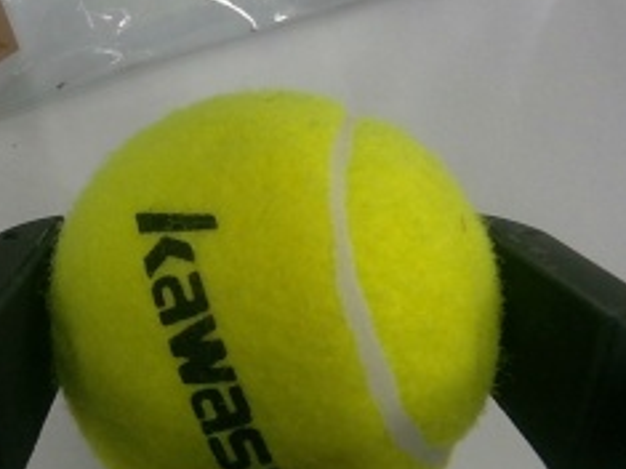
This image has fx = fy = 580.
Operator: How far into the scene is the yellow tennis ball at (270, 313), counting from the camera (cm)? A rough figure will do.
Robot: Approx. 7 centimetres.
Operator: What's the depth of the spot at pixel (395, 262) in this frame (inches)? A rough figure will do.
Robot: Approx. 3 inches.
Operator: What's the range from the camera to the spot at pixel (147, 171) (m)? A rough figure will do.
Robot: Approx. 0.07 metres.
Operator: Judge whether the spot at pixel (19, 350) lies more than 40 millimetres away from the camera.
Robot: Yes.
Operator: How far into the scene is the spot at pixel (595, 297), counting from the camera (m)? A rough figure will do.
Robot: Approx. 0.08 metres.
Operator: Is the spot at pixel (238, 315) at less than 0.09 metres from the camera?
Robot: Yes.
